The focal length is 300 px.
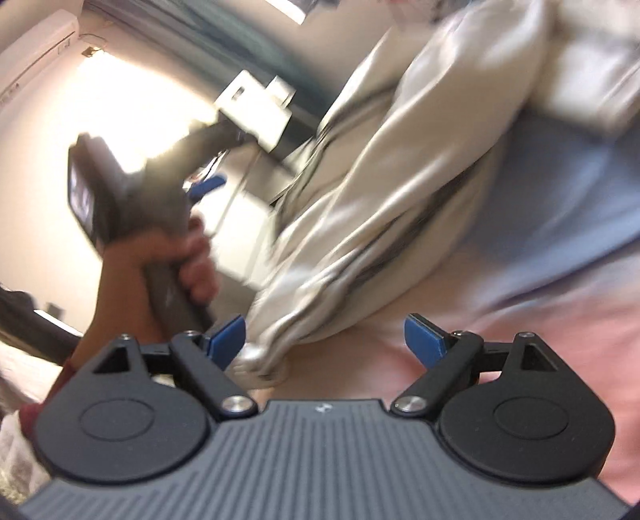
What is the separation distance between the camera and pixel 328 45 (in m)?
1.451

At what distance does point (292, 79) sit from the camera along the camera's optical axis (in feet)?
5.366

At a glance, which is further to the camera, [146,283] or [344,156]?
[344,156]

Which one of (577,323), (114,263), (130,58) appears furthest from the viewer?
(130,58)

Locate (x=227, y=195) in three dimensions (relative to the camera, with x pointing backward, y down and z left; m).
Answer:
(-1.230, -0.249, 0.432)

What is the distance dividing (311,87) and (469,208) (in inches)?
69.23

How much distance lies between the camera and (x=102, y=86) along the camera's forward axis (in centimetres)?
119.9

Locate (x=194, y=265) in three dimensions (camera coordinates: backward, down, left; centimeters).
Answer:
(-21.5, 1.0, 10.3)

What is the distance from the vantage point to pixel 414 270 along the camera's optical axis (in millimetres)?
272

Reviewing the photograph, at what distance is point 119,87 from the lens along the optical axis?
1.278m

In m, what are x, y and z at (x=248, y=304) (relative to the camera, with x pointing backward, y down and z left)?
(-1.503, 0.272, 0.410)

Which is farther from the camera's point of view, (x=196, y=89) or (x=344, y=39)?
(x=196, y=89)

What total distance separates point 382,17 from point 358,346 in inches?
64.96

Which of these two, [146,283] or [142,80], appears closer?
[146,283]

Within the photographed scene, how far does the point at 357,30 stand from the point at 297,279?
159.8cm

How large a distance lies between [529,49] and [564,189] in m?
0.130

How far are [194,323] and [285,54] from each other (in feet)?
6.089

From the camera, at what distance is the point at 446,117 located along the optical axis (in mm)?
226

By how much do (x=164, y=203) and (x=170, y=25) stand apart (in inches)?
76.97

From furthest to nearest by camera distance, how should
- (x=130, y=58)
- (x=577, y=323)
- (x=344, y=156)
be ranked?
(x=130, y=58) > (x=344, y=156) > (x=577, y=323)

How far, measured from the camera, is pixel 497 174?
0.247m

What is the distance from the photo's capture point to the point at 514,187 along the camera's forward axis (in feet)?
0.749

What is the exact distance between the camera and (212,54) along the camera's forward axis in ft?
4.860
